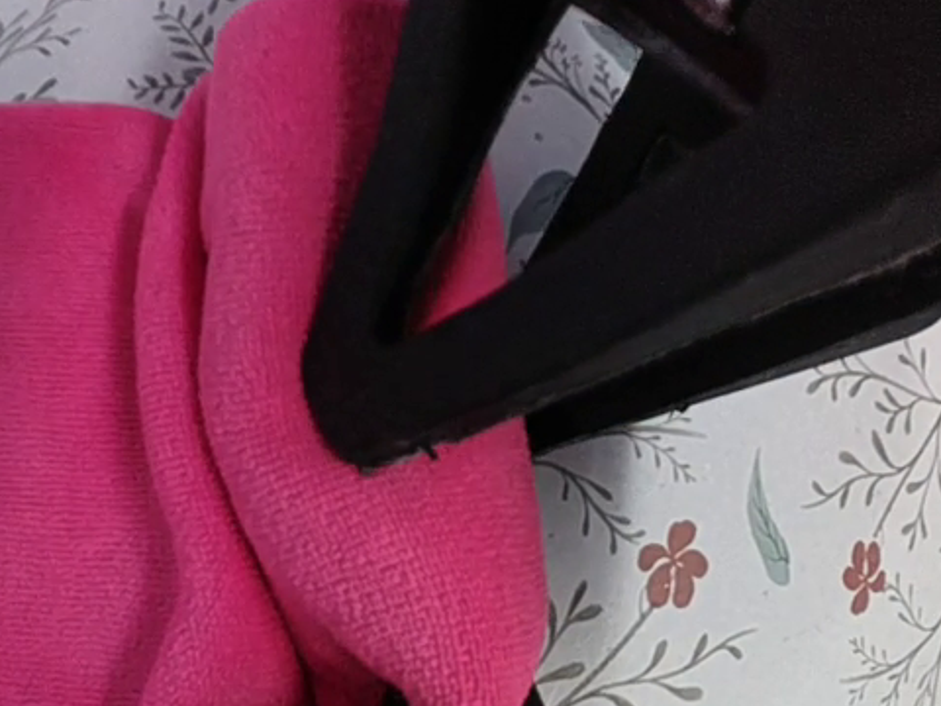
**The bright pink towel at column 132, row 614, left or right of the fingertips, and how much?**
51 mm to the left.

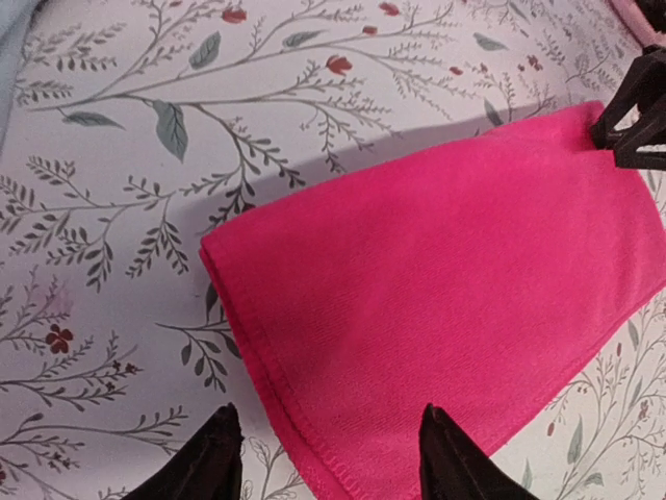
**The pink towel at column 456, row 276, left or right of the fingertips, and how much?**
57 mm to the right.

